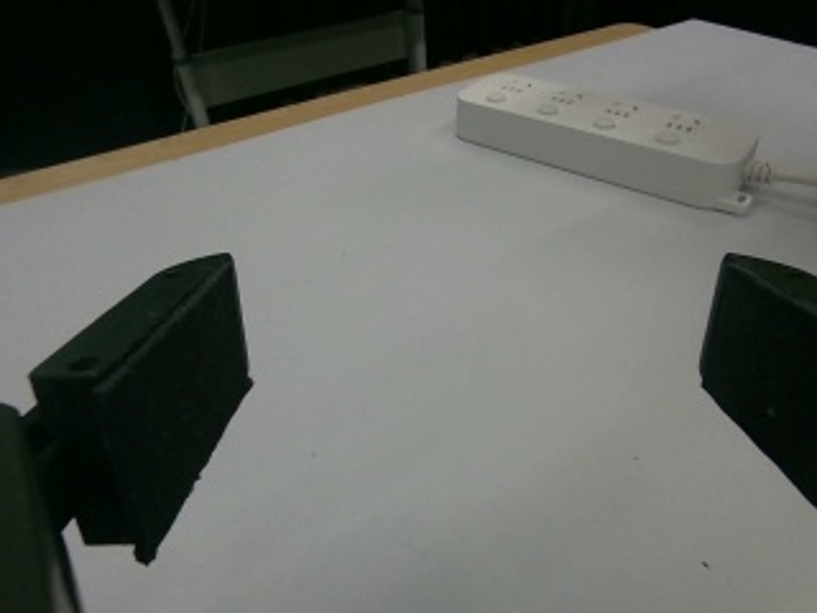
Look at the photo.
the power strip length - 201 millimetres.
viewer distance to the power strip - 336 millimetres.
